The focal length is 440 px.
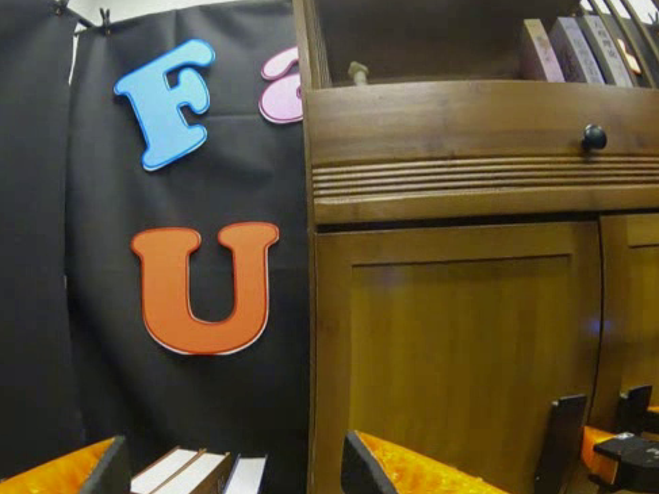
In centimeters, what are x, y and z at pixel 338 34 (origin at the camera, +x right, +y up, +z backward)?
(3.6, 47.9, -77.1)

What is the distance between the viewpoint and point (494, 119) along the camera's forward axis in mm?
360

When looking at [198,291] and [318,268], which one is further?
[198,291]

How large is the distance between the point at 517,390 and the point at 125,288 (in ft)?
2.452

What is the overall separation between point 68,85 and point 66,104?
55mm

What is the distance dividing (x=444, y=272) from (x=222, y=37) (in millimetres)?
835

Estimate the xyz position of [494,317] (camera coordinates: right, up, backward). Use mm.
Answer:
(145, -68, -353)

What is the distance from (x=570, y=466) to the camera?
33.6cm

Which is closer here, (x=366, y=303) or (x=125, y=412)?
(x=366, y=303)

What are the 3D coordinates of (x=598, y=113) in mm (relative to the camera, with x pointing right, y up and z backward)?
(277, 148, -353)

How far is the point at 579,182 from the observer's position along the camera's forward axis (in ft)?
1.137

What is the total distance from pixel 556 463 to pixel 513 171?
32.0cm

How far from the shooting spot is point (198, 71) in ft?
2.791

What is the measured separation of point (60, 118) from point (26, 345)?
20.47 inches

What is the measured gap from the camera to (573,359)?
347mm

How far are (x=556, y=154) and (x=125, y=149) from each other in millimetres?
814

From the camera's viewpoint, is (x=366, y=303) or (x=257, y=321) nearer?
(x=366, y=303)

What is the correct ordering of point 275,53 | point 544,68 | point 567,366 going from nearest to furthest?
point 567,366 < point 544,68 < point 275,53

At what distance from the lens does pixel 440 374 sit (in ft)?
1.173

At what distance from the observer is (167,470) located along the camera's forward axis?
0.434m

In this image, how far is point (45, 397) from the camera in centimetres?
64.4

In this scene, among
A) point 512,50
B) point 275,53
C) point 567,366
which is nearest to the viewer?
point 567,366

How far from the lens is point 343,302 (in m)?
0.362
